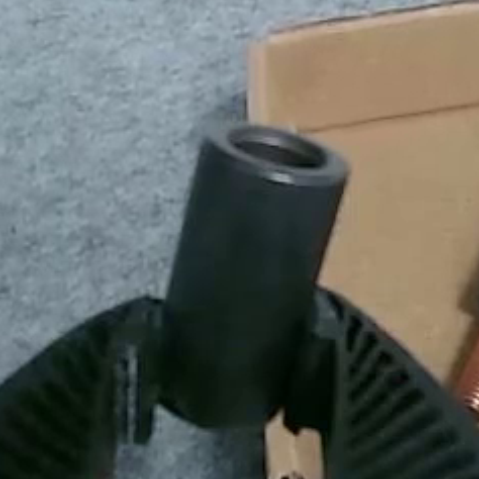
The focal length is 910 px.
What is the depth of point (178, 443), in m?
0.23
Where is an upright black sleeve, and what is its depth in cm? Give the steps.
Position in the image: (247, 257)
Edge pixels: (205, 428), (282, 130)
Apparent size = sqrt((282 - 205)^2 + (428 - 130)^2) = 308 px
Real size ≈ 4.1 cm
Distance = focal length * real size / apparent size = 910 * 4.1 / 308 = 12.1 cm
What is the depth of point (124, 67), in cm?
37.1
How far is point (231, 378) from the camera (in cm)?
11.9
